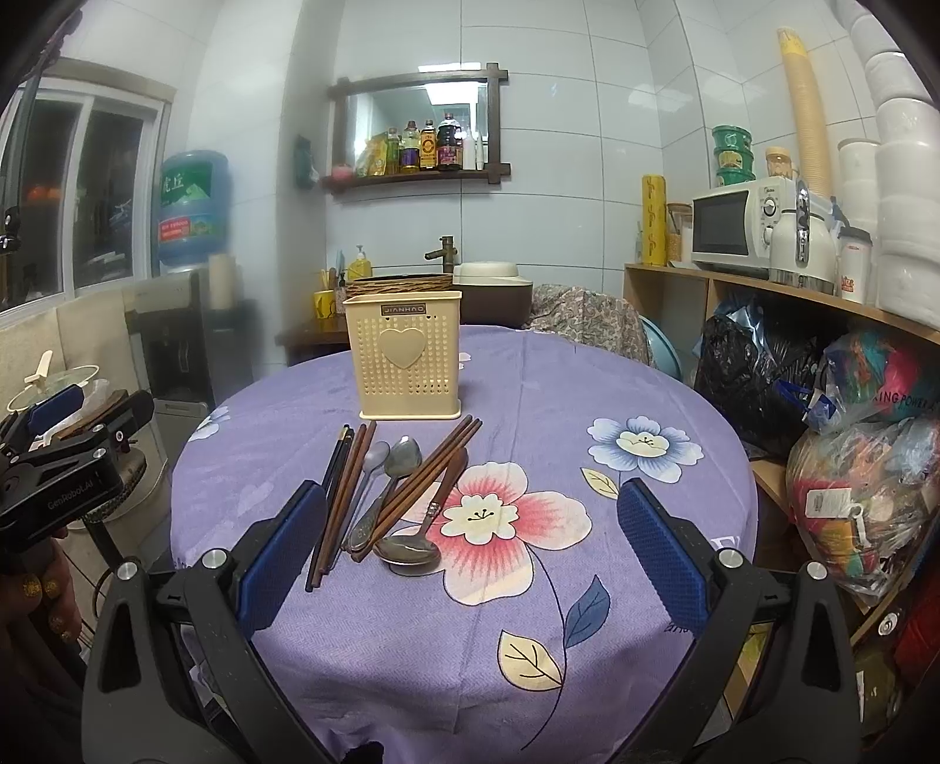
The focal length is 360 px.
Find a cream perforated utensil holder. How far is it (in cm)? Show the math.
Position in the image: (406, 358)
Edge pixels: (352, 355), (457, 354)
Size in the image = sqrt((457 - 352)**2 + (355 - 354)**2) = 105 px
Physical size ~ 12.9 cm
Depth = focal length * physical size / size in the image = 360 * 12.9 / 105 = 44.2 cm
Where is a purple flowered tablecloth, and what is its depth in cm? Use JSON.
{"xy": [529, 616], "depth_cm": 18.6}
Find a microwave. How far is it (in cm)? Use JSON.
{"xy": [734, 226], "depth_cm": 74.0}
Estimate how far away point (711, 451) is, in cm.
34.6
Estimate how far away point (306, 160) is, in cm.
103.6
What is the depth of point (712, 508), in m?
0.259
